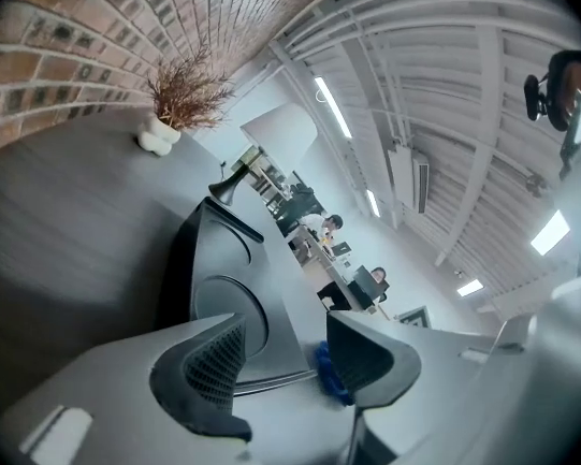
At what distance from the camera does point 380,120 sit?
2.065 meters

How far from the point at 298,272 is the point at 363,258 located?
4.179 meters

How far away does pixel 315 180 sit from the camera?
4041 mm

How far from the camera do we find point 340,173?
13.516 ft

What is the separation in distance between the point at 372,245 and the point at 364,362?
4782 millimetres

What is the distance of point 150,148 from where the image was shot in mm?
290

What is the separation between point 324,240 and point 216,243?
168.4cm

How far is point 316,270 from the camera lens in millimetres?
2531

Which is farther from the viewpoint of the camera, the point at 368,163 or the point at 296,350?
the point at 368,163

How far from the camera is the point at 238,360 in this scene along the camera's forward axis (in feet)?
0.307

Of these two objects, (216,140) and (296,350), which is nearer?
(296,350)

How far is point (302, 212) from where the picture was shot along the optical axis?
91.33 inches

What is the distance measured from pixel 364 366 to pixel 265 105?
3.875m

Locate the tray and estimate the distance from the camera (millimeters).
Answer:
(221,273), 154 millimeters

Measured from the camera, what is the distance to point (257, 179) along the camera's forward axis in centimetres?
391.9

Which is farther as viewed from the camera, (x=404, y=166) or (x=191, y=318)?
(x=404, y=166)

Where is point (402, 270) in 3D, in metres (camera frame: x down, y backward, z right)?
(0.978, -3.710, 2.880)

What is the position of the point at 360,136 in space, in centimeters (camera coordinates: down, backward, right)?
(-189.2, -281.9, 140.6)
